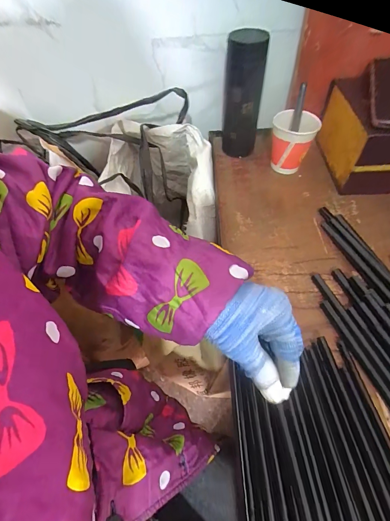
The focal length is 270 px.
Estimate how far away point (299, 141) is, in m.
0.460
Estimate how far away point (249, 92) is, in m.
0.460
